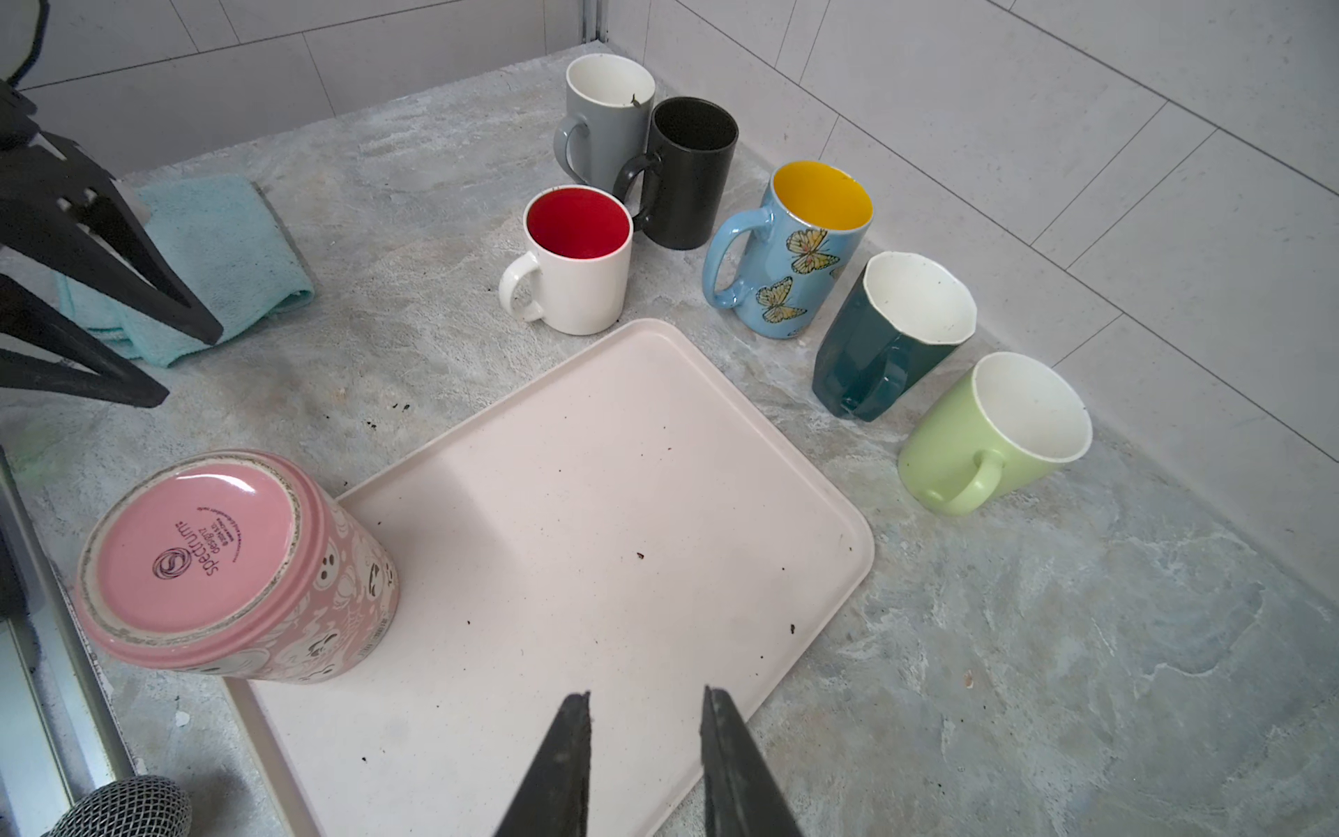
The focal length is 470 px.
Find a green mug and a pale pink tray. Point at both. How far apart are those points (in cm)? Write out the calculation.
Green mug: at (978, 446), depth ≈ 31.2 cm
Pale pink tray: at (616, 536), depth ≈ 33.9 cm
Gap across the image ≈ 25.1 cm
Depth gap = 33.9 − 31.2 = 2.7 cm
Total distance = √(gap across the image² + depth gap²) = √(25.1² + 2.7²) = 25.2 cm
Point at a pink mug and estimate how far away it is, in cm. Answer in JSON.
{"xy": [230, 577], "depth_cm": 18.9}
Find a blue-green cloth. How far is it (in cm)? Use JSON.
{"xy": [211, 228], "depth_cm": 40.0}
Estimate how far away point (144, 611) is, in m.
0.177
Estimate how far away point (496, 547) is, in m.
0.323
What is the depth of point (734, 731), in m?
0.080
